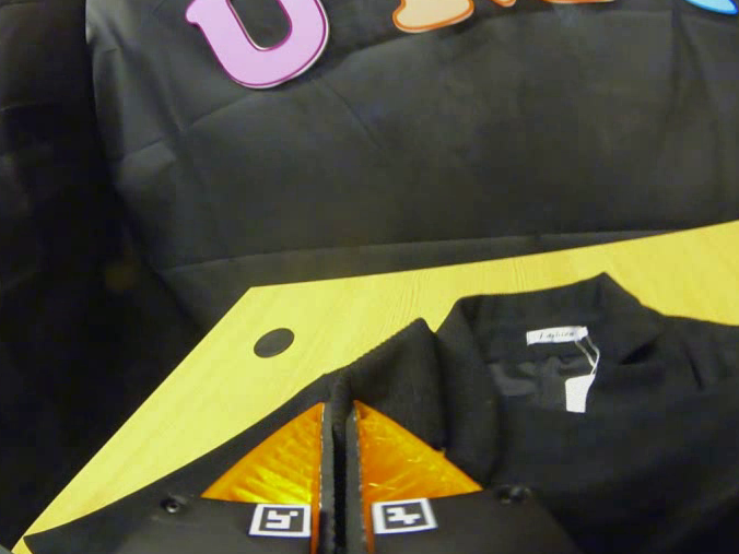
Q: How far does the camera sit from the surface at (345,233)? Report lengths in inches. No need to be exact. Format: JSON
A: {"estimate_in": 24}
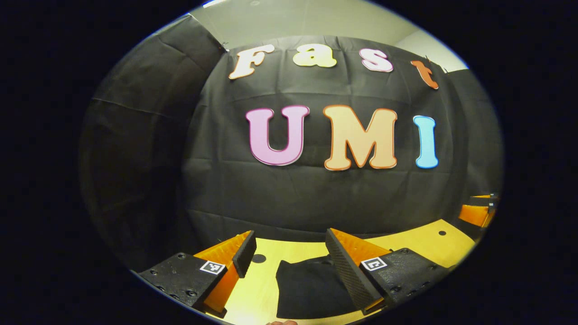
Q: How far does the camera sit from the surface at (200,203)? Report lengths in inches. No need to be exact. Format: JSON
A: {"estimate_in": 26}
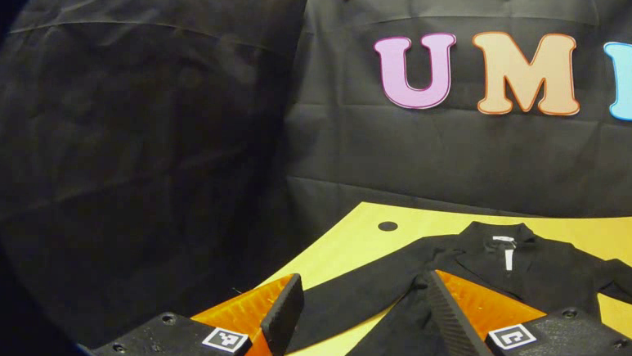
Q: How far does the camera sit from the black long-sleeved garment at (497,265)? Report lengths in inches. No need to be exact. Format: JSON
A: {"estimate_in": 16}
